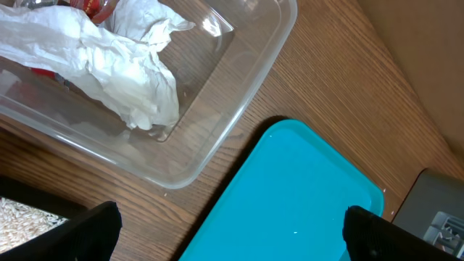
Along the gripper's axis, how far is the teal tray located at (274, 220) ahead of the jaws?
183 mm

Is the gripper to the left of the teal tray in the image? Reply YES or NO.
YES

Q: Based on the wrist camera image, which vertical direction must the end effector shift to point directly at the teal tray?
down

